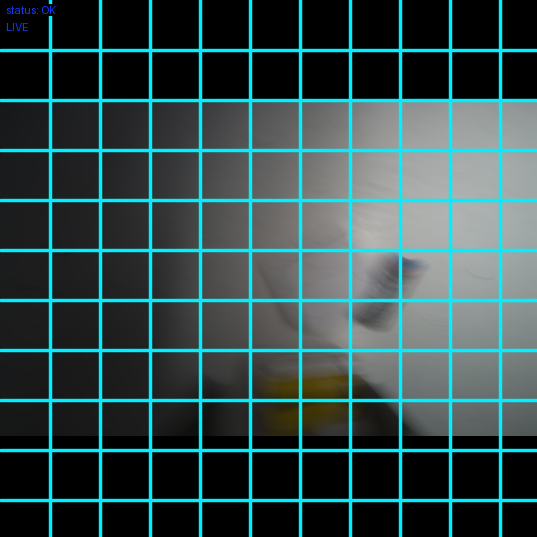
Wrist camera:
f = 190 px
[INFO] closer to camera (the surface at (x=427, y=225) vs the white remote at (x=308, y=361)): The white remote at (x=308, y=361)
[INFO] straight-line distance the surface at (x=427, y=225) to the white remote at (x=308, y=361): 10.2 cm
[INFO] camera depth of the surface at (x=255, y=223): 9.9 cm
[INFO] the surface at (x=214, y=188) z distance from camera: 9.6 cm
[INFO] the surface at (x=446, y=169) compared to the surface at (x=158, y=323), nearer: The surface at (x=158, y=323)
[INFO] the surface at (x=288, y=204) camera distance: 10.1 cm
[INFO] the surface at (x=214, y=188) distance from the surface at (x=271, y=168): 3.1 cm
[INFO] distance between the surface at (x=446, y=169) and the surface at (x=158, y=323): 18.2 cm
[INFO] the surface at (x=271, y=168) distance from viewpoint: 10.0 cm
